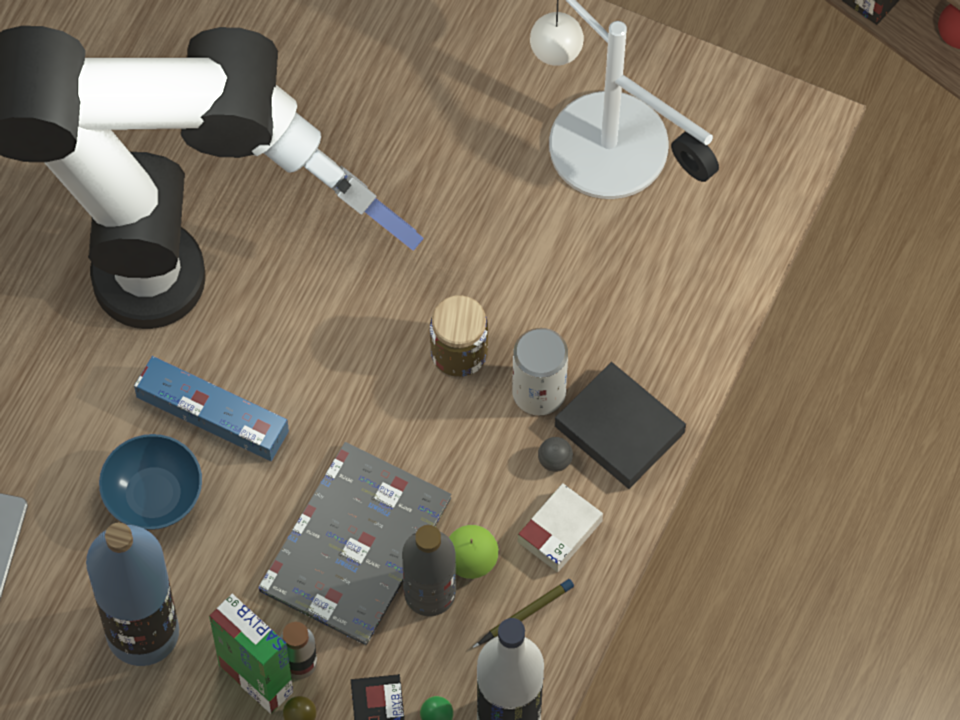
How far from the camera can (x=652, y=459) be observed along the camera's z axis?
4177 millimetres

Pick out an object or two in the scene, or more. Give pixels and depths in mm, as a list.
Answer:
- book (353, 543): 4142 mm
- box (211, 408): 4189 mm

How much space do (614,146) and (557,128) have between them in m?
0.077

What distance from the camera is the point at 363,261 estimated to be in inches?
169.87

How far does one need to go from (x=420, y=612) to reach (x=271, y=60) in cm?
68.2

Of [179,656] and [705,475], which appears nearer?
[179,656]

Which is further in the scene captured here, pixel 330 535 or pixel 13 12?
pixel 13 12

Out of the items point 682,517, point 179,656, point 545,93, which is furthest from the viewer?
point 682,517

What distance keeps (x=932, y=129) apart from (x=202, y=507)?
1.477 metres

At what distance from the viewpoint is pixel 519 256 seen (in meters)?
4.318

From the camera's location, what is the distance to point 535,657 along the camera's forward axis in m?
3.874

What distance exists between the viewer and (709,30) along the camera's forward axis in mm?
5183

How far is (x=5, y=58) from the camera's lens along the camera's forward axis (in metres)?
3.845

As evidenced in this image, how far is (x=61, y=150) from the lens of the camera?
12.706 ft

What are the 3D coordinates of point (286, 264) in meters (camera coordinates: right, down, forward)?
(-0.243, -0.120, 4.313)

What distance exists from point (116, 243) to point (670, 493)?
0.738 metres

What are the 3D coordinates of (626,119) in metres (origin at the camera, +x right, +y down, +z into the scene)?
(0.187, -0.308, 4.385)

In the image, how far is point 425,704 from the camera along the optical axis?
403.5 cm
